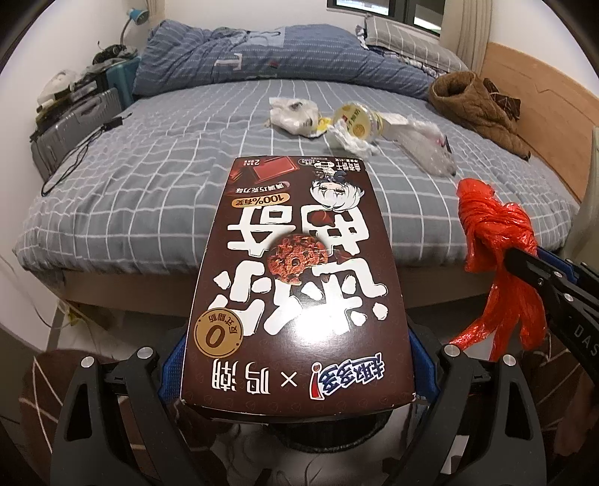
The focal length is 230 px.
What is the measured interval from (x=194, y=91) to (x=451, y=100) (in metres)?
1.039

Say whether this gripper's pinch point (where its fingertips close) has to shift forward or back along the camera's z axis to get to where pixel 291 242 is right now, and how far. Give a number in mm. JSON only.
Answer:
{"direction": "back", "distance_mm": 25}

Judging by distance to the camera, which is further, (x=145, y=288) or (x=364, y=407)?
(x=145, y=288)

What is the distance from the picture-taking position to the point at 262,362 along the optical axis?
2.93 inches

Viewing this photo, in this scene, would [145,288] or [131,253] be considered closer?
[131,253]

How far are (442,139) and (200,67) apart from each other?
3.310 ft

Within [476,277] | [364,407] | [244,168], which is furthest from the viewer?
[476,277]

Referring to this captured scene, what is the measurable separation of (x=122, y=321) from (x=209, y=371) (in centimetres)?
91.8

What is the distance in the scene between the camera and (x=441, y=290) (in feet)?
1.350

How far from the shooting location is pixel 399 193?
28.2cm

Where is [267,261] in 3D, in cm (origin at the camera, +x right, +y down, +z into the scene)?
(-1.3, 0.7, 10.0)

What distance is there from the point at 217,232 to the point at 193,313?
4.2 cm

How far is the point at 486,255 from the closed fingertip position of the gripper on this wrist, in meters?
0.152

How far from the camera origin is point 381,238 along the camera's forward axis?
109 mm

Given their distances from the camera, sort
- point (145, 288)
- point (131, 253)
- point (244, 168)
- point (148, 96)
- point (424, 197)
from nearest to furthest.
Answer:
point (244, 168) < point (131, 253) < point (424, 197) < point (145, 288) < point (148, 96)

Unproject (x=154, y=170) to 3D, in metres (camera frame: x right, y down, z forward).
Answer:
(-0.227, -0.120, 0.301)

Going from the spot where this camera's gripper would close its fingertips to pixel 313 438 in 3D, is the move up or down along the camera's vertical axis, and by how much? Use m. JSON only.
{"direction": "down", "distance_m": 0.315}

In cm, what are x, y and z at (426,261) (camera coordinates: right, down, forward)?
(18.0, 2.2, 28.5)

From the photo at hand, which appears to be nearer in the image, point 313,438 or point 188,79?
point 313,438

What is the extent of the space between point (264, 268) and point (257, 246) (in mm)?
13

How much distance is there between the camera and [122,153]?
1.128 feet

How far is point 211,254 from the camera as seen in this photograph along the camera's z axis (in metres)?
0.102

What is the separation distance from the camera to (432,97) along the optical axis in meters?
0.683

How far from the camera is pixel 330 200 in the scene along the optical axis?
0.405ft

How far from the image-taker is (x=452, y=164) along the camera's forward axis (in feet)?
0.998

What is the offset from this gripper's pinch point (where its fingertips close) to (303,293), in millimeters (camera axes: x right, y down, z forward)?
(3, -16, -39)

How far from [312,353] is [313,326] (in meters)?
0.010
